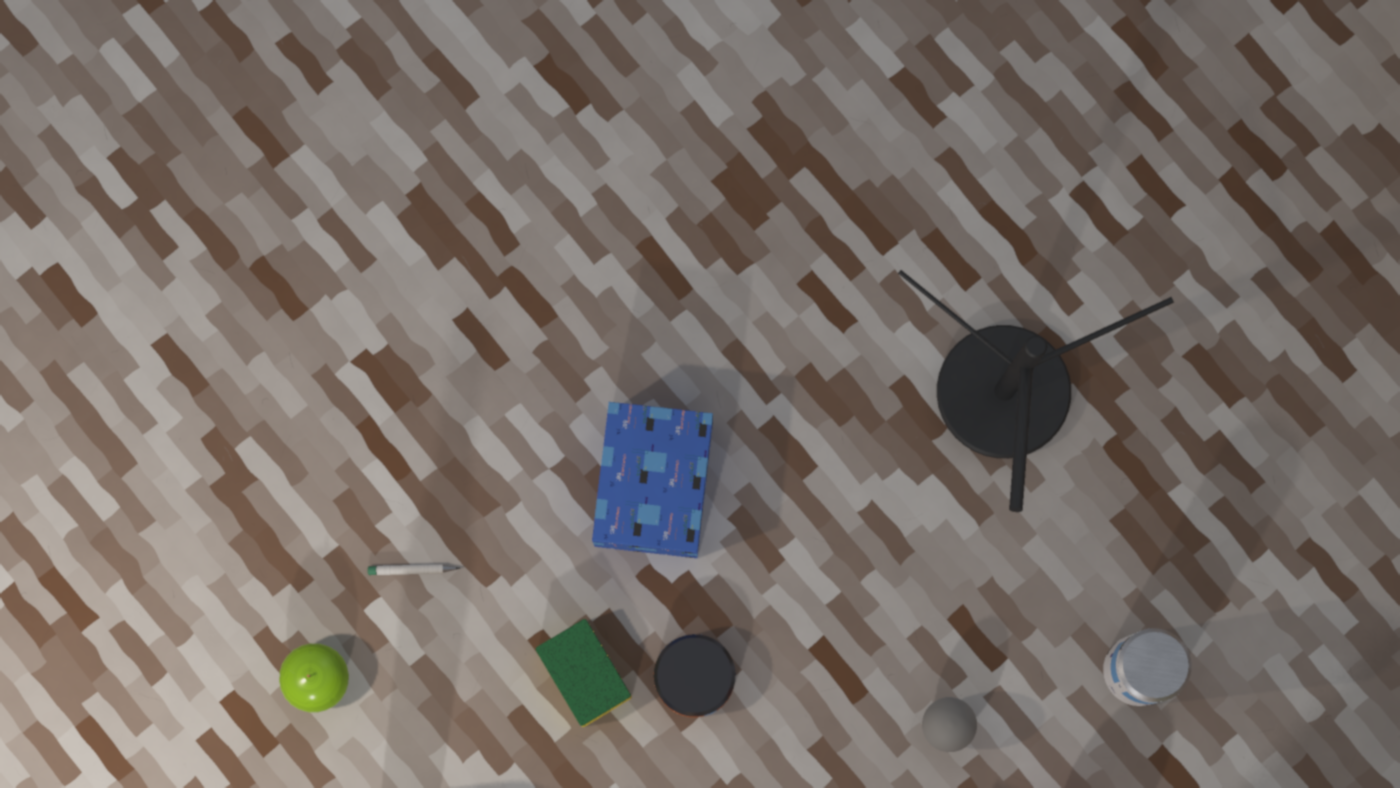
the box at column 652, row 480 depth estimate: 275 cm
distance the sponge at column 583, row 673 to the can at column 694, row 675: 11 cm
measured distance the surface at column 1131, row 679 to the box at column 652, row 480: 53 cm
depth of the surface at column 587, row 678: 275 cm
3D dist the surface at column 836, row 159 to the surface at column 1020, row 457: 46 cm
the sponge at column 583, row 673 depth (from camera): 276 cm
